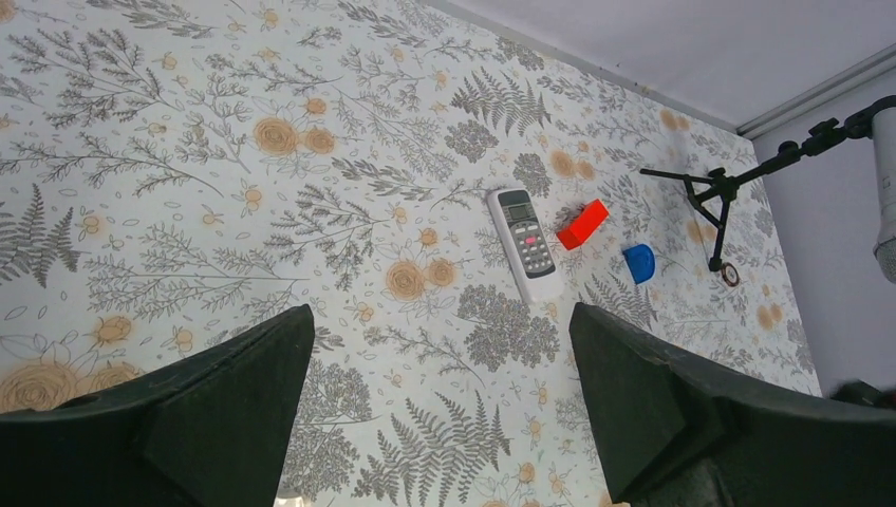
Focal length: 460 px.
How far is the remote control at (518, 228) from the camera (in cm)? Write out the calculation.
Physical span ~ 13.2 cm
Edge pixels: (503, 189), (546, 299)
Span in pixels = sqrt((546 - 503)**2 + (299 - 189)**2) = 118 px
Depth = focal length * physical span / span in pixels = 460 * 13.2 / 118 = 51.5 cm
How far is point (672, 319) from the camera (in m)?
0.611
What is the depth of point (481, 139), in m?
0.547
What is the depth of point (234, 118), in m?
0.411
